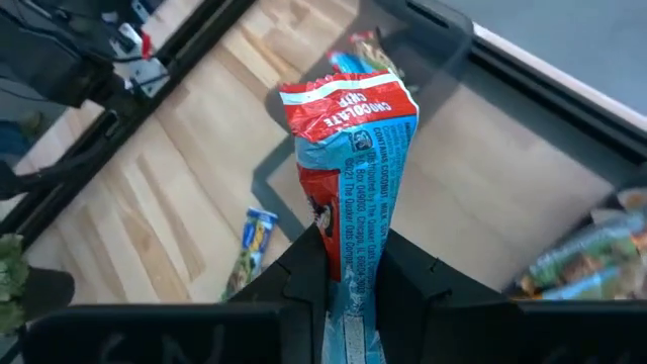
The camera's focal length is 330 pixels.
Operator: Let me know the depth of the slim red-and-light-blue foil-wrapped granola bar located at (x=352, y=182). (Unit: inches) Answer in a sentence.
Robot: The distance from the camera to the slim red-and-light-blue foil-wrapped granola bar located at (x=352, y=182) is 3 inches.
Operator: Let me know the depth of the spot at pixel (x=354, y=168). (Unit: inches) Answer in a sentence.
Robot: The distance from the camera to the spot at pixel (x=354, y=168) is 3 inches.
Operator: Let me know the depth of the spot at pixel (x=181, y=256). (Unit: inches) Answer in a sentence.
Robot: The distance from the camera to the spot at pixel (x=181, y=256) is 18 inches.
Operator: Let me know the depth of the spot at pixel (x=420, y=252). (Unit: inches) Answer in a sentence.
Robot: The distance from the camera to the spot at pixel (x=420, y=252) is 3 inches.
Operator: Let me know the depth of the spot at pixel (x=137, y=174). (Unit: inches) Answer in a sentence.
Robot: The distance from the camera to the spot at pixel (x=137, y=174) is 20 inches.
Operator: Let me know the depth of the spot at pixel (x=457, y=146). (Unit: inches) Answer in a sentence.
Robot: The distance from the camera to the spot at pixel (x=457, y=146) is 14 inches.
